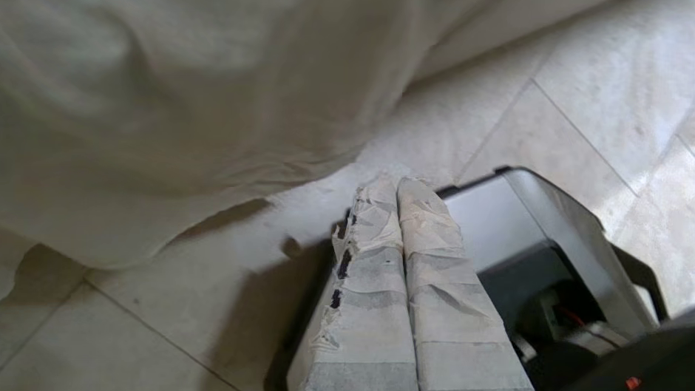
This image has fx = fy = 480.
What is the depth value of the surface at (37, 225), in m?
About 0.269 m
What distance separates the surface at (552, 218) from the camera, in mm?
About 566 mm
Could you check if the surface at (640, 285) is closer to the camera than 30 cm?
Nope
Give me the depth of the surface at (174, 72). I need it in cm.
About 23.6 cm
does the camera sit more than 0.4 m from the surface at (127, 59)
Nope
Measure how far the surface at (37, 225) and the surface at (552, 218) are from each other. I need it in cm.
About 51.1 cm
